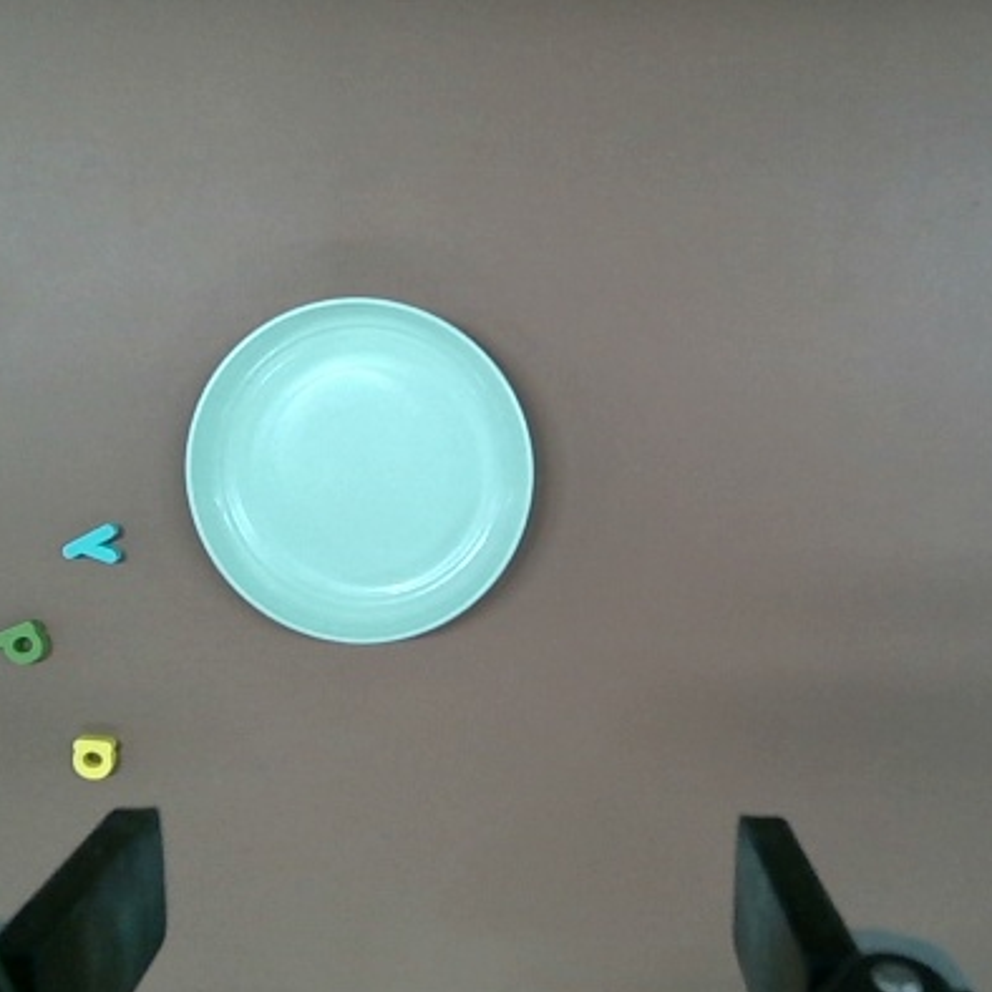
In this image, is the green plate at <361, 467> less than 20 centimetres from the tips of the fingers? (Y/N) N
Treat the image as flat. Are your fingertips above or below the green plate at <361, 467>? below
